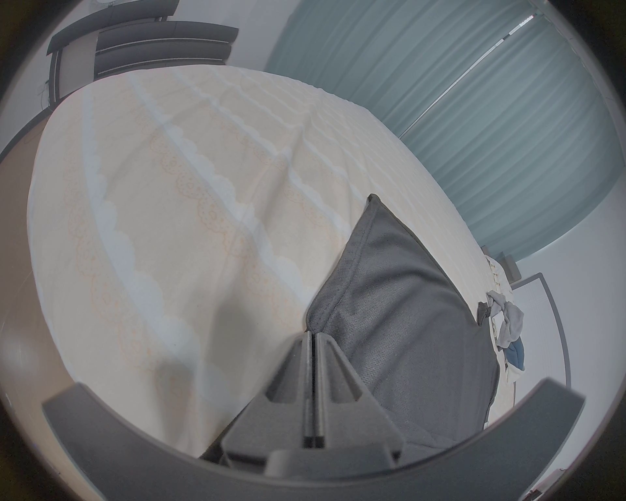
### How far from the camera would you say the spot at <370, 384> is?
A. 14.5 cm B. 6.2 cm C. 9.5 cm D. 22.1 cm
C

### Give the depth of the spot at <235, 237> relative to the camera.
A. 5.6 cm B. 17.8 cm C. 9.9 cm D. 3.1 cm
C

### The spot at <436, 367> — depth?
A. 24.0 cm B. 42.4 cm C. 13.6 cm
C

